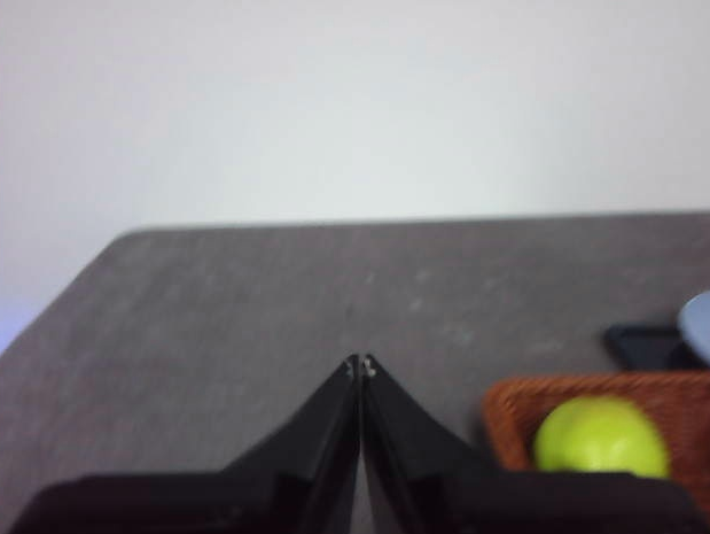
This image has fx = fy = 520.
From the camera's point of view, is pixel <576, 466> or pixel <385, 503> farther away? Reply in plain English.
Of pixel <385, 503> and pixel <576, 466>, the one farther from the camera is pixel <576, 466>.
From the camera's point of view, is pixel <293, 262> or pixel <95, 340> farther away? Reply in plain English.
Of pixel <95, 340> and pixel <293, 262>, the one farther from the camera is pixel <293, 262>.
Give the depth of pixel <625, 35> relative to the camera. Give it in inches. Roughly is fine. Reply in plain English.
Measured from the camera, pixel <625, 35> is 28 in away.
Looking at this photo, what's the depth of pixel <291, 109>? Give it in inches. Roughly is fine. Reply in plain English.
The camera's distance to pixel <291, 109> comes out to 29 in.
